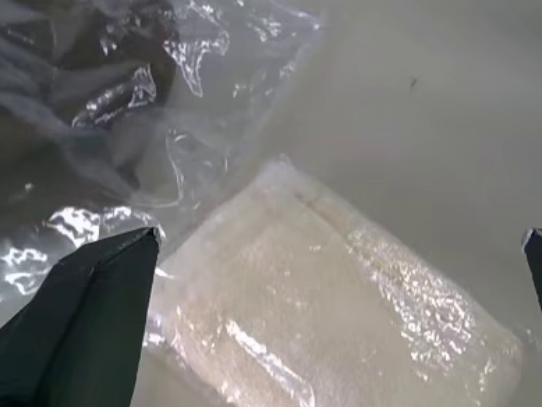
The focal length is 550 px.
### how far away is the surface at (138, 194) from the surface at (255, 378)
Close to 3 in.

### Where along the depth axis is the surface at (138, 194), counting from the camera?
9 in from the camera.

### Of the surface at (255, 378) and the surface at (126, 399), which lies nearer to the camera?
The surface at (126, 399) is in front.

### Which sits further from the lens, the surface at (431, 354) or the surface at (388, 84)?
The surface at (388, 84) lies farther out.

